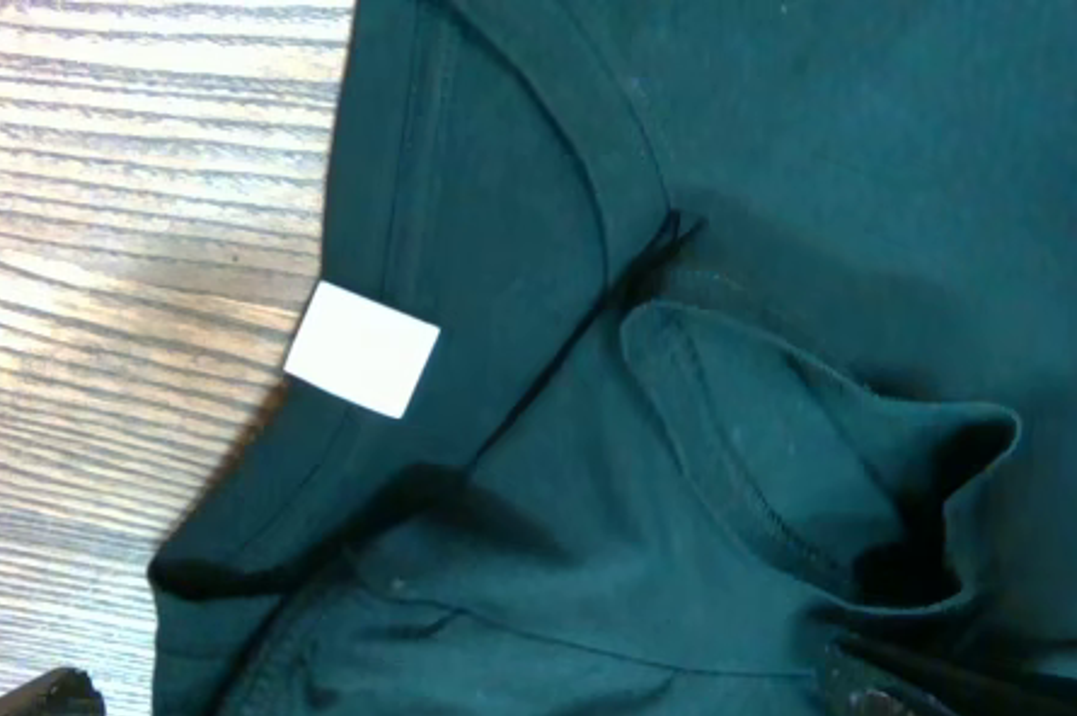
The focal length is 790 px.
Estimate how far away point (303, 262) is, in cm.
21.1
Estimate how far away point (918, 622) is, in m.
0.256
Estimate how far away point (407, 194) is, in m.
0.208
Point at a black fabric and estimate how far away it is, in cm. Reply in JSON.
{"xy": [882, 424], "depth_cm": 23.7}
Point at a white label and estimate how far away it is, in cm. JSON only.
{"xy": [361, 349], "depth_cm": 21.6}
